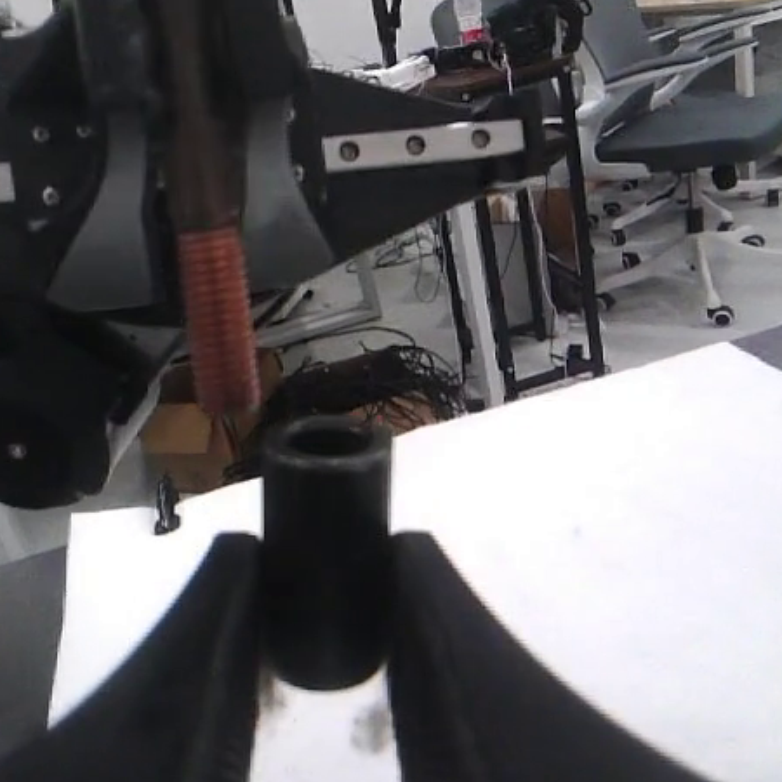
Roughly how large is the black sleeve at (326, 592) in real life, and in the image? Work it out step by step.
True span ≈ 3.7 cm
Edge pixels: (326, 416), (326, 690)
Apparent span = 690 - 416 = 274 px
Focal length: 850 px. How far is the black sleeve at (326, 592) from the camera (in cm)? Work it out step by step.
Distance from the camera = focal length * true span / apparent span = 850 * 3.7 / 274 = 11.5 cm
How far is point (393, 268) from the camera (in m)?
3.618
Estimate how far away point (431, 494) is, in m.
0.673
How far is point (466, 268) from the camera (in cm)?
202.3
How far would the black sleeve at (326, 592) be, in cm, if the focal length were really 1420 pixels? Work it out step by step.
Distance from the camera = focal length * true span / apparent span = 1420 * 3.7 / 274 = 19.2 cm
